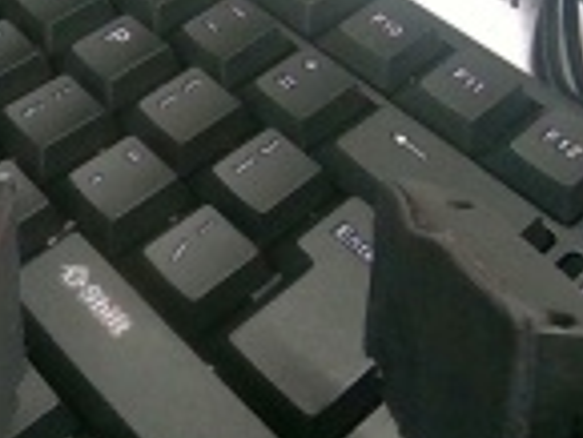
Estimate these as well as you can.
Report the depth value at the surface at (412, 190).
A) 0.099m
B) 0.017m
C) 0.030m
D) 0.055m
A)
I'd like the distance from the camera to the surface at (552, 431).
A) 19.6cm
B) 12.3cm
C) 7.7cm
C)
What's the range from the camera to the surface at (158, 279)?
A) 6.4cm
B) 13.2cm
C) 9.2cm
B)
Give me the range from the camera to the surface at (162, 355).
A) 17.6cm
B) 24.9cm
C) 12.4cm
C)
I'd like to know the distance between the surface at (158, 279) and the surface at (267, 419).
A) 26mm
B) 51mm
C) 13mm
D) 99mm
A)
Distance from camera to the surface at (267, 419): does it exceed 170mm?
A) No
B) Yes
A)
